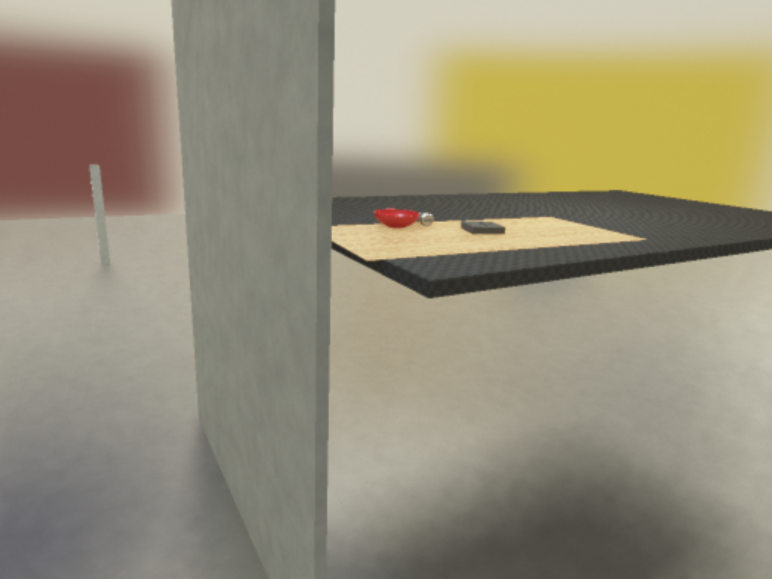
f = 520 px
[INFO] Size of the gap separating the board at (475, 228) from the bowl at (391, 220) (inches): 4.0 inches
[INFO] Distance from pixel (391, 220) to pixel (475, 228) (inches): 7.2 inches
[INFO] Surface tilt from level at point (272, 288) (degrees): 90 deg
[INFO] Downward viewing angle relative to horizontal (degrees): 17 deg
